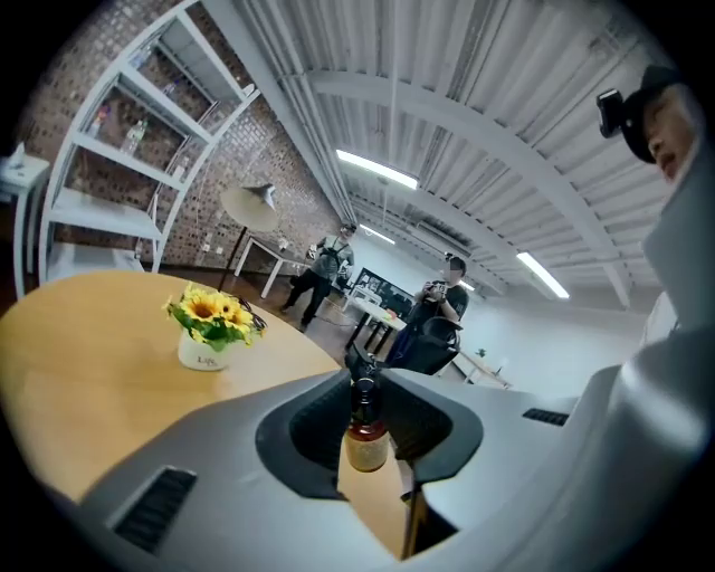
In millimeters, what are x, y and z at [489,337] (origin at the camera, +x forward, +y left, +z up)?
(3774, -3464, -1519)

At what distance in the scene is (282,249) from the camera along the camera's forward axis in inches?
110.82

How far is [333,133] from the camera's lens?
2.383m

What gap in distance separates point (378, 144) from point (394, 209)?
1.993 meters

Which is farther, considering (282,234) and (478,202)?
(282,234)

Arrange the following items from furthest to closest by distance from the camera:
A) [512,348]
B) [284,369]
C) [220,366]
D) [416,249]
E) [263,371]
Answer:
[416,249] > [512,348] > [284,369] > [263,371] > [220,366]

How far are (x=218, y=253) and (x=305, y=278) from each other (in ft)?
4.588

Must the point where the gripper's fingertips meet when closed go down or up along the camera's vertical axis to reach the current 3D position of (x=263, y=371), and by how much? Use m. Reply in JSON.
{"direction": "down", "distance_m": 0.206}

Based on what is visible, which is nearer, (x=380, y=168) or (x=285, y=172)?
(x=380, y=168)

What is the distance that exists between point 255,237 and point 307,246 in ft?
6.403

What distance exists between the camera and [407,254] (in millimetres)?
4829

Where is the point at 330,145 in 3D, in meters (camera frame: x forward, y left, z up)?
(2.282, 0.501, 2.210)

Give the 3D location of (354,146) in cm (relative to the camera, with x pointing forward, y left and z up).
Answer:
(254.3, 11.3, 241.2)

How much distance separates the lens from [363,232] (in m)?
5.003

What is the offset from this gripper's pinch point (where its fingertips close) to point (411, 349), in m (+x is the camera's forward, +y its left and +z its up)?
(0.840, -0.296, -0.352)

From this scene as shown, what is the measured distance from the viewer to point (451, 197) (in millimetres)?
2509

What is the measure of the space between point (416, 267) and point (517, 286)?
296.9 cm

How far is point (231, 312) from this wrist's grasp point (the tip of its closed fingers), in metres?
0.358

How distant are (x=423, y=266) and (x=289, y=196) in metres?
3.908

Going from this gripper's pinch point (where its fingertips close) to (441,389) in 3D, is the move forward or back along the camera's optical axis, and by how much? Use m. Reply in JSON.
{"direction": "back", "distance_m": 0.038}

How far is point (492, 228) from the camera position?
2.552 metres

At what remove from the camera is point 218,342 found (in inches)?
11.05

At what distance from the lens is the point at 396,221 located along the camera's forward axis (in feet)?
13.769

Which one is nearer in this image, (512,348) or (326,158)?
(326,158)

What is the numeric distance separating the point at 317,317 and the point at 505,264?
4370 mm

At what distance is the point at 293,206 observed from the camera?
3.085 metres

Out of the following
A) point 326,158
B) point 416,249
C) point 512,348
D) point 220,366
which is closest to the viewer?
point 220,366
